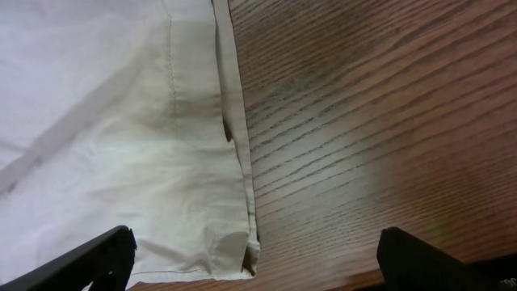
Is the beige cloth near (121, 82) right of the gripper or left of it? left
How far does the hand have to reach forward to get level with the beige cloth in inches? Digits only. 3.7
